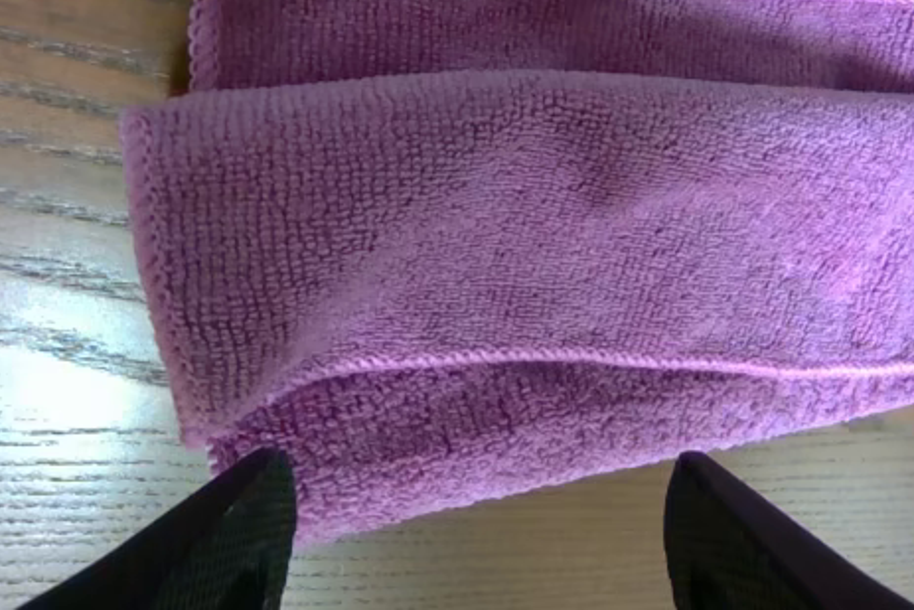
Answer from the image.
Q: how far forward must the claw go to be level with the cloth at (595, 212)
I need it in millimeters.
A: Something like 57 millimetres.
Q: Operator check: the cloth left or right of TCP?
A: That's right.
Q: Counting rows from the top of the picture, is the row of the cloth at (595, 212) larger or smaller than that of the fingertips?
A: The row number is smaller for the cloth at (595, 212).
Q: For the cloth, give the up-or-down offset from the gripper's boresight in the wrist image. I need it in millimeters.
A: Just 20 millimetres up.
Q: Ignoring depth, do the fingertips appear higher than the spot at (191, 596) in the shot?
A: Yes.
